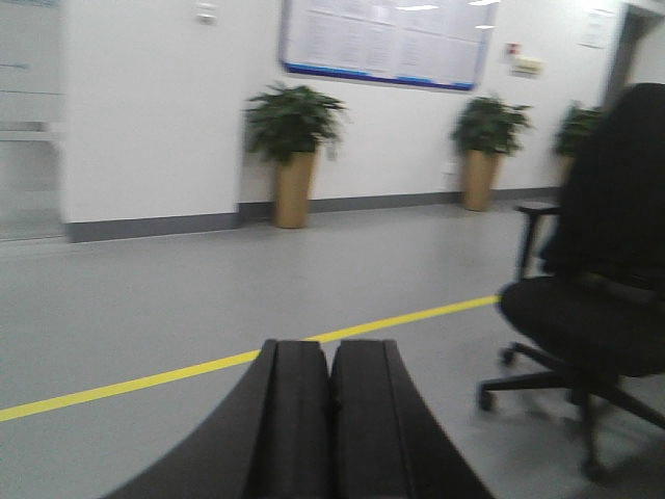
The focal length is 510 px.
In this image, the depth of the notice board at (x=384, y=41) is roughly 3.466 m.
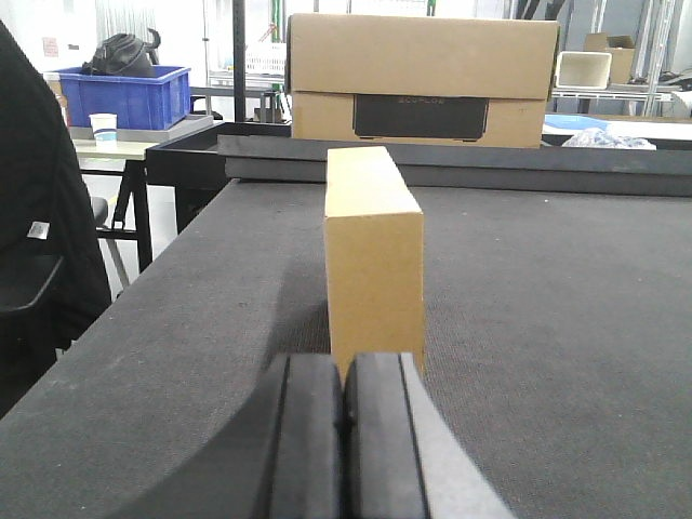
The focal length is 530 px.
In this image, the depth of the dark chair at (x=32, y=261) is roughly 0.919 m.
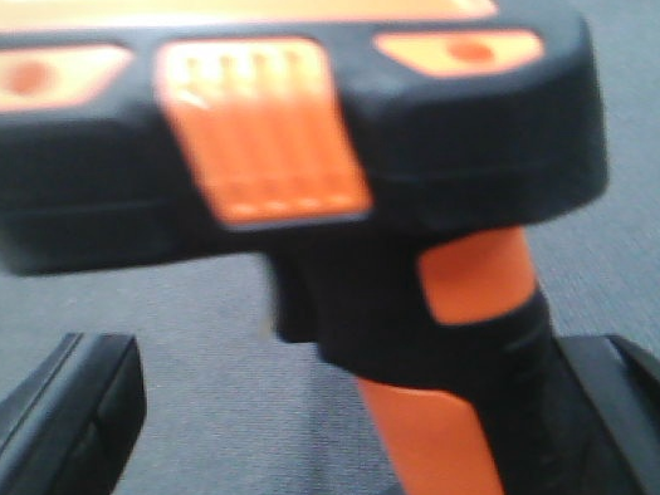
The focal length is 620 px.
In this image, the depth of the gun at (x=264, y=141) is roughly 0.059 m.
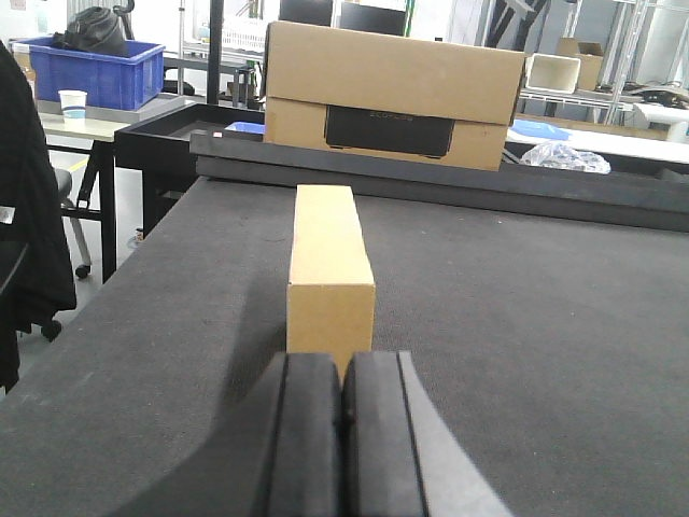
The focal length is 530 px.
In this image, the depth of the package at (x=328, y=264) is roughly 0.350 m.
